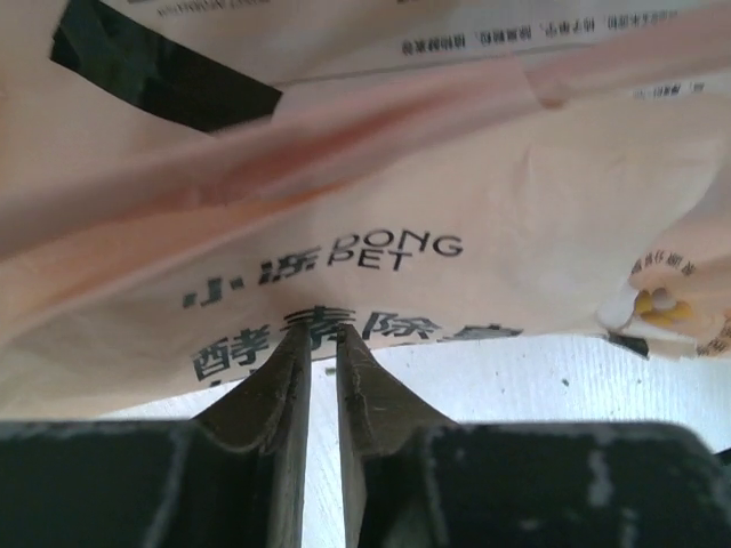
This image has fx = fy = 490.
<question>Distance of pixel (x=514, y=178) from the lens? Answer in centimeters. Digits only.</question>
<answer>14.9</answer>
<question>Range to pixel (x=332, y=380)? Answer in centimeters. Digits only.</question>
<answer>17.4</answer>
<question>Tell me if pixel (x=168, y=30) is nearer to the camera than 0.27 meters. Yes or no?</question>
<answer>Yes.</answer>
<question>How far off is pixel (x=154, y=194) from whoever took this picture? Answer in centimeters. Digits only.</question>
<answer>13.1</answer>
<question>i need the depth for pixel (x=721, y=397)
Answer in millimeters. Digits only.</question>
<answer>222</answer>
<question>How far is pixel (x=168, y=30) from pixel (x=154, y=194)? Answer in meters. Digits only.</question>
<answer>0.043</answer>
